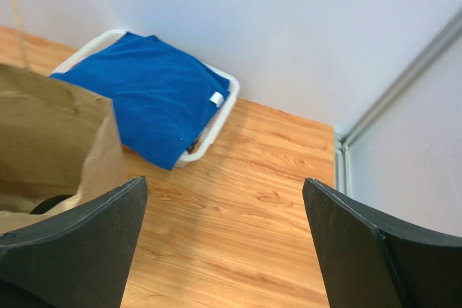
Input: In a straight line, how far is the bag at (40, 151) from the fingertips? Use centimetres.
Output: 37.9 centimetres
